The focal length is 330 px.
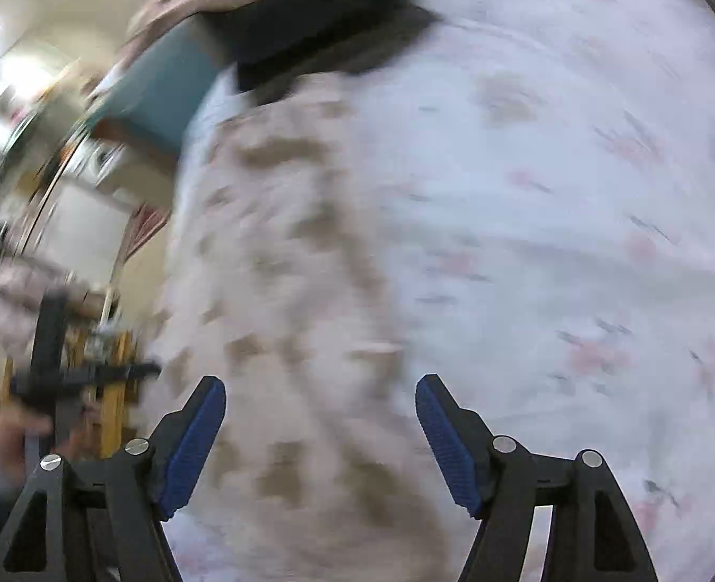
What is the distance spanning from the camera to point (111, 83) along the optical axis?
0.733 m

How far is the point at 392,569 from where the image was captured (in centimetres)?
12.4

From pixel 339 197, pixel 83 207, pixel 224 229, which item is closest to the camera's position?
pixel 339 197

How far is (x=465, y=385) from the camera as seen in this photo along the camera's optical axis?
0.163 meters

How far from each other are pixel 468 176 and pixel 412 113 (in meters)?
0.092

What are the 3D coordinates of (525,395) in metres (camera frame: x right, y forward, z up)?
(0.087, 0.144, -0.052)

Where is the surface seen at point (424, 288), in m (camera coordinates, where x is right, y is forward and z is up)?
(0.041, 0.197, 0.002)

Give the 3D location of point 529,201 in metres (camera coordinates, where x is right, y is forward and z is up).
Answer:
(0.110, 0.180, 0.056)

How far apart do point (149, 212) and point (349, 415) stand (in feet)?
8.145

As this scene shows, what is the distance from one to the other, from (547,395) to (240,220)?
0.314 metres

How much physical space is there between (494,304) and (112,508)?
180 millimetres

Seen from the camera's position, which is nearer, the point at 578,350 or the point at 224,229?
the point at 578,350

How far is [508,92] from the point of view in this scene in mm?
212

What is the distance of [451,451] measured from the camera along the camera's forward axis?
0.082 meters

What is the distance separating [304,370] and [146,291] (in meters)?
1.783

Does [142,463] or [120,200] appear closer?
[142,463]

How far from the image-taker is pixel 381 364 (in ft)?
0.638

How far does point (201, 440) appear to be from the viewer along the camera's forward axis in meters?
0.084

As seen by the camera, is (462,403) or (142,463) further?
(462,403)

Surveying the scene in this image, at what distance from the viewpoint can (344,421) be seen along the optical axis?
0.190 meters

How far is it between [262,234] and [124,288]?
2.129m

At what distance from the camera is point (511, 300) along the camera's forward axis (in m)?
0.160

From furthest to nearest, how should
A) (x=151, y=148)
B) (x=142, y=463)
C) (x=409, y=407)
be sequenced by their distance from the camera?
(x=151, y=148)
(x=409, y=407)
(x=142, y=463)
